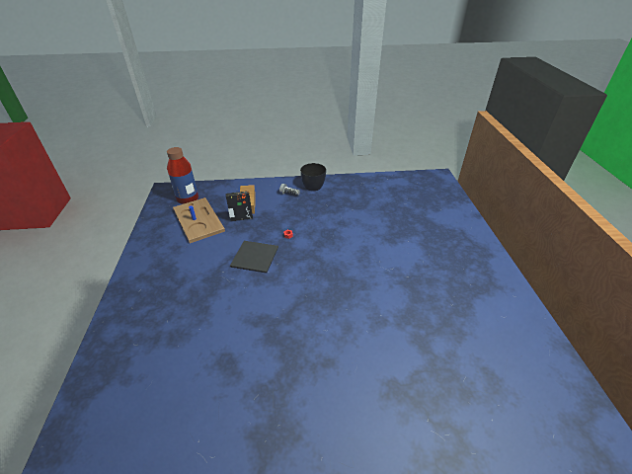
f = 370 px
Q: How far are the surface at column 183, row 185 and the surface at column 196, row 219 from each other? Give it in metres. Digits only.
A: 0.09
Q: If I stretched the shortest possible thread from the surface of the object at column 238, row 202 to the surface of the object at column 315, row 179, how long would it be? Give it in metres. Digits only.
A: 0.14
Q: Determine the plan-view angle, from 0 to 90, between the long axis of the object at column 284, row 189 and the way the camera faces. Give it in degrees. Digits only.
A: 66
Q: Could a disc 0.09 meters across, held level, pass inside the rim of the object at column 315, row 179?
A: No
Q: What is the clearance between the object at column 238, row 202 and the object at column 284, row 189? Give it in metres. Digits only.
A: 0.09
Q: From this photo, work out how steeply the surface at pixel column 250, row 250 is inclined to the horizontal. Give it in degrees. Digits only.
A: 0
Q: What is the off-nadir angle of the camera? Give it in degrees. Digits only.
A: 49
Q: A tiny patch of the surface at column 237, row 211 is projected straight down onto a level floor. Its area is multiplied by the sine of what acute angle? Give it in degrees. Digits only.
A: 0
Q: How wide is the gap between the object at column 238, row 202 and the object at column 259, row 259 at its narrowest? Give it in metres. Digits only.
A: 0.07
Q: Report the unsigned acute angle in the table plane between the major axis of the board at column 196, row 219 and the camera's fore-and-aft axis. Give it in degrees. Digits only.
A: 30
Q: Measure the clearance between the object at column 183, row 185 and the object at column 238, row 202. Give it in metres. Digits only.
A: 0.11
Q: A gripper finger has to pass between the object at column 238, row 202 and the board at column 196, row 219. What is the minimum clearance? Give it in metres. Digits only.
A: 0.02
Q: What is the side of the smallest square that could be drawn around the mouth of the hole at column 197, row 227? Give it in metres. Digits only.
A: 0.04
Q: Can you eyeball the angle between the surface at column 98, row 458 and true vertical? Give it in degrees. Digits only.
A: 90
